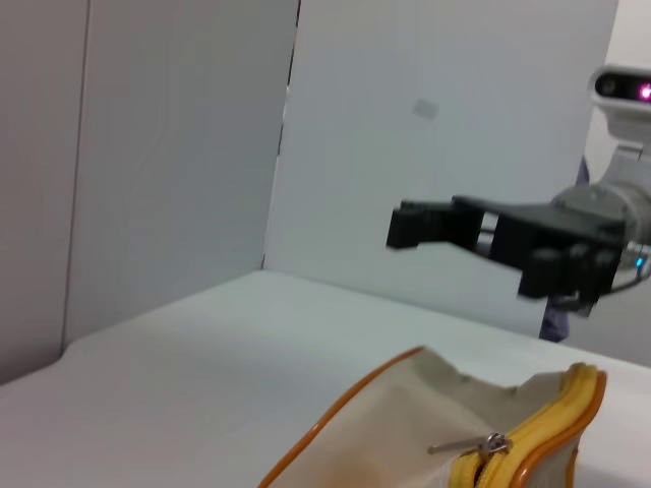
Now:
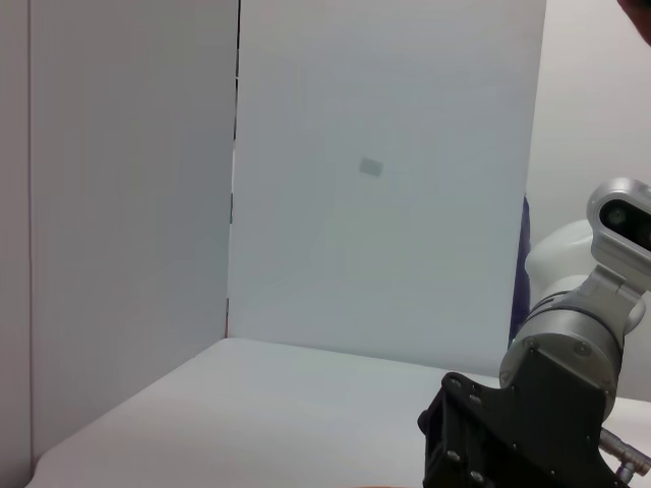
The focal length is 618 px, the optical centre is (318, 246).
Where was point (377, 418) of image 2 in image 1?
hidden
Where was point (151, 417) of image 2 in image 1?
[180, 325]
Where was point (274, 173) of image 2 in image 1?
[324, 108]
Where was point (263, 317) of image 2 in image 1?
[300, 254]
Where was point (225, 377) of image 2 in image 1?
[256, 302]
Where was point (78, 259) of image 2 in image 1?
[123, 159]
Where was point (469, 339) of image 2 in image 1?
[506, 294]
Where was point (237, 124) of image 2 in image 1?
[293, 56]
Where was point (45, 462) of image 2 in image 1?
[75, 347]
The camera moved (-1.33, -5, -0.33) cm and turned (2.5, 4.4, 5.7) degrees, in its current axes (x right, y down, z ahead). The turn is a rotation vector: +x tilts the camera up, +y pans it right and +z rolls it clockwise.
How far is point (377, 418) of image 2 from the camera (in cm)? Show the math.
Same point in image 1: hidden, so can't triangulate
Depth ≈ 70.8 cm
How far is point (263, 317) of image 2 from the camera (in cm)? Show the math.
Same point in image 1: (300, 254)
Lens distortion: small
Corrected for the turn = (300, 254) rotated by (-2.5, -4.4, -5.7) degrees = (255, 285)
Parallax in y = 285 - 317 = -32 px
Pixels from centre = 285 - 246 = 39 px
Depth = (focal length × move down - pixels from centre × move ahead) / parallax = (618 × (-5) - 39 × (-0.33)) / (-32) = (-3090 - (-12.87)) / (-32) = -3077.13 / (-32) = 96.2 cm
